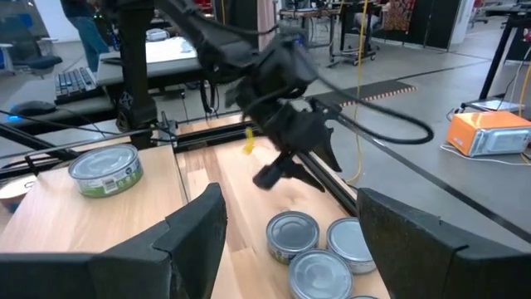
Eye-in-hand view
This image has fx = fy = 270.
Input: Which side of the lid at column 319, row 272 is its near side to the gripper, left or right, as the camera sees it?
Output: Left
Input: Which way should the gripper move sideways to bump into the lid, right or left, from the camera's view?
Output: Right
